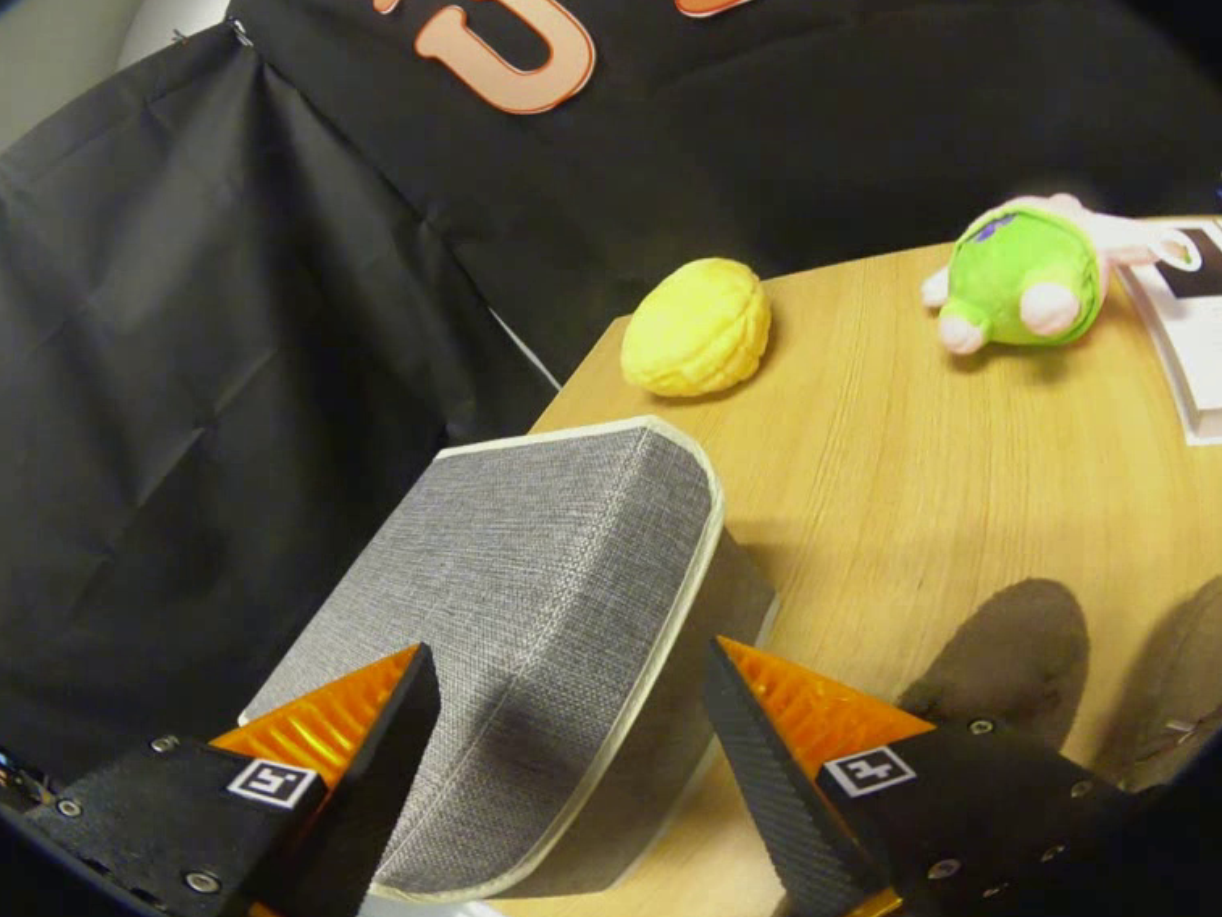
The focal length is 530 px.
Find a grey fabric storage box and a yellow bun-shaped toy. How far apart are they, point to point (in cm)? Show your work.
Grey fabric storage box: pixel (549, 562), depth ≈ 19.6 cm
Yellow bun-shaped toy: pixel (693, 349), depth ≈ 46.7 cm
Difference across the image ≈ 18.7 cm
Depth difference = 46.7 − 19.6 = 27.1 cm
Distance = √(difference across the image² + depth difference²) = √(18.7² + 27.1²) = 32.9 cm
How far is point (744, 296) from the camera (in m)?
0.468
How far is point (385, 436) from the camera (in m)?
0.922
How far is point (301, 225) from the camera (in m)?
0.846
